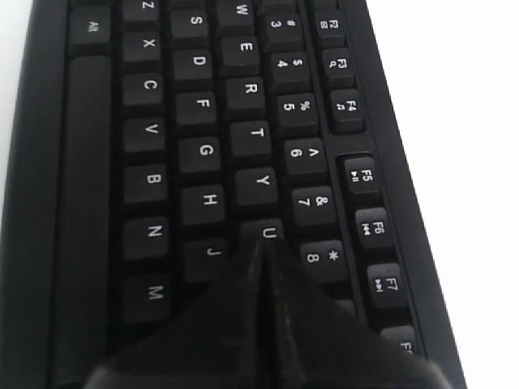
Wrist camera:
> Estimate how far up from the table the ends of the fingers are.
0.027 m.
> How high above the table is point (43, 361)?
0.017 m.
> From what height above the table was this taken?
0.151 m.
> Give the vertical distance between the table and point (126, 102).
0.018 m.
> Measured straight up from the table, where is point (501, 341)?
0.000 m.
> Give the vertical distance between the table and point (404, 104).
0.000 m.
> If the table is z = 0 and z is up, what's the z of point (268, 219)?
0.020 m.
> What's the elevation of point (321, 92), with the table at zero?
0.017 m.
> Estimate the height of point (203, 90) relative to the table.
0.015 m.
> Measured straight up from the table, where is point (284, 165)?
0.020 m.
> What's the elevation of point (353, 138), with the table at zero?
0.018 m.
